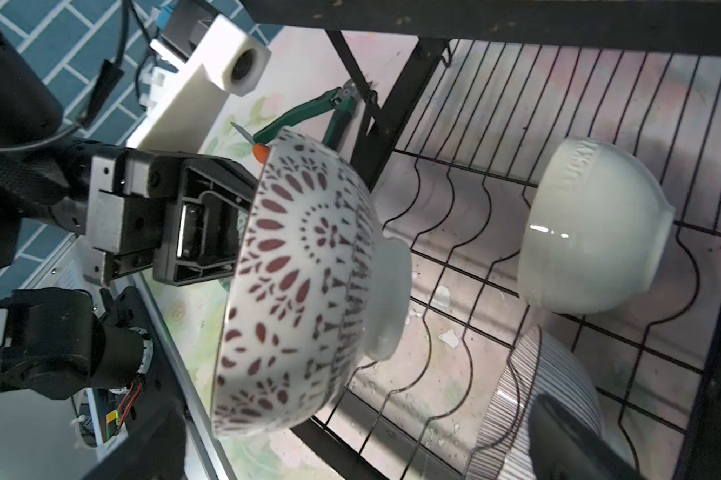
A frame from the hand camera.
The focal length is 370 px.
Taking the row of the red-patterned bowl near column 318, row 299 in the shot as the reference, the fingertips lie below it.
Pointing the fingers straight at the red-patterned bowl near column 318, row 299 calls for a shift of 8 mm to the left and 17 mm up.
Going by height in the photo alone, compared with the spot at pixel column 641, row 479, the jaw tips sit higher.
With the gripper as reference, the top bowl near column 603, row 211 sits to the right.
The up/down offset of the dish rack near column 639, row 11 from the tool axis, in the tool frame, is 88 mm up.
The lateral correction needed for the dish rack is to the right.
